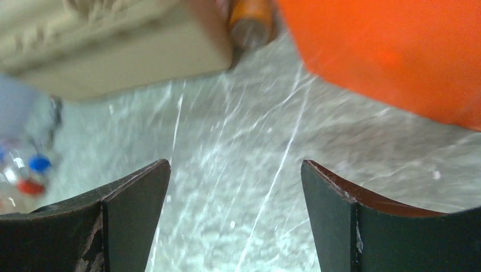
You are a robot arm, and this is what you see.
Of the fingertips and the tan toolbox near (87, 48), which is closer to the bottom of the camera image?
The fingertips
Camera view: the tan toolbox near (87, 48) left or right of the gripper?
Left
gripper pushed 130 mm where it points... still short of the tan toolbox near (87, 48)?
Yes
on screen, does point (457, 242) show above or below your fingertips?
Below
